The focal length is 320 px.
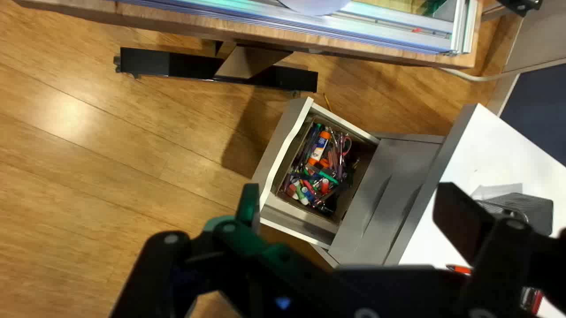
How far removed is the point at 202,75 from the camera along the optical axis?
107.2 cm

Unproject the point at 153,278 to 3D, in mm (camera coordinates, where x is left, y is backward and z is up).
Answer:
(37, -91, -33)

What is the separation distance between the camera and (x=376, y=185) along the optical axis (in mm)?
775

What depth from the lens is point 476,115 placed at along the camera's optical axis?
1.934 feet

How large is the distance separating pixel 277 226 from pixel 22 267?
0.91m

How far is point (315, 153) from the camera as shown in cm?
88.1

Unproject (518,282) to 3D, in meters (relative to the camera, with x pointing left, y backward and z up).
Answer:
(-0.059, -0.082, -0.031)

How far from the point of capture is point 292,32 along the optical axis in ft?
1.39

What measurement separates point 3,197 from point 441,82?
5.650 feet

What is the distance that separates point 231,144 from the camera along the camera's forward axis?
1221 millimetres

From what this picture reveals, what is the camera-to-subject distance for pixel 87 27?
103.0 centimetres

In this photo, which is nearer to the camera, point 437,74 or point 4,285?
point 4,285

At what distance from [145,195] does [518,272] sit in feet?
3.96

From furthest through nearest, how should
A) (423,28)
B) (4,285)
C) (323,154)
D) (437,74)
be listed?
(437,74) → (4,285) → (323,154) → (423,28)

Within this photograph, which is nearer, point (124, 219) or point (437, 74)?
point (124, 219)

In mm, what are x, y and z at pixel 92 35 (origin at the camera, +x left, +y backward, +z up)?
(615, -1037, 401)

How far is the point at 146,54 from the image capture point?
1014mm

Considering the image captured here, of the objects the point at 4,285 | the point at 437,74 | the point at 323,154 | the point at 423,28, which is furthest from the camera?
the point at 437,74

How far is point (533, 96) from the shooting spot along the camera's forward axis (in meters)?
1.40

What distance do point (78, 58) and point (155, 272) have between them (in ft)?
3.88

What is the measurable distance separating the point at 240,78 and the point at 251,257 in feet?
3.55

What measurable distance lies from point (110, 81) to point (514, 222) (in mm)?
1195
